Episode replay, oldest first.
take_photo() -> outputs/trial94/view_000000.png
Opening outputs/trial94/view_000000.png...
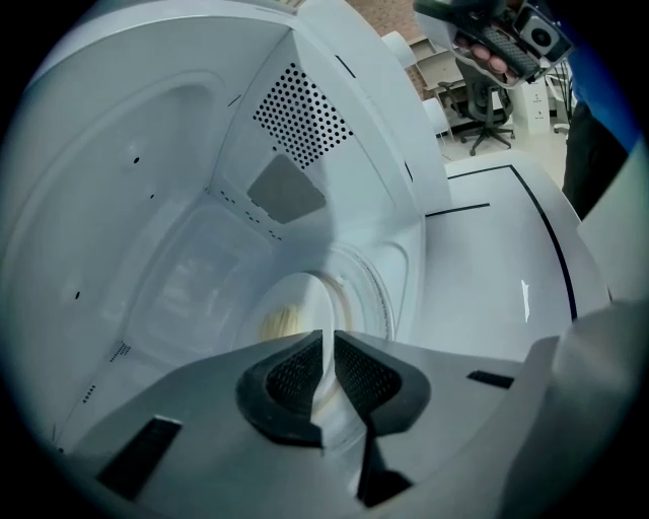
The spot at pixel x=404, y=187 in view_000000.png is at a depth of 10.5 centimeters.
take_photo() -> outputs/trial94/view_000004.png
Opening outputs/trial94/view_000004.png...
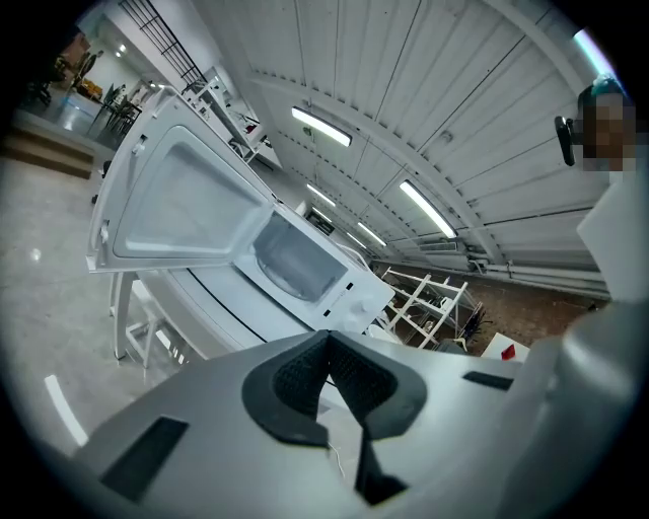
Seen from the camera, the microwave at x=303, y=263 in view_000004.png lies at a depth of 43.8 centimeters.
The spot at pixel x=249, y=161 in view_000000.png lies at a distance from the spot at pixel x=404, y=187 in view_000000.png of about 14.3 centimeters.
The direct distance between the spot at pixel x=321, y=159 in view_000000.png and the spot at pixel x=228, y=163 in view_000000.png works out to 11.2 centimeters.
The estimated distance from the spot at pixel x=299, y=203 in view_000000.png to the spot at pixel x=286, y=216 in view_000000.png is 3.7 centimeters.
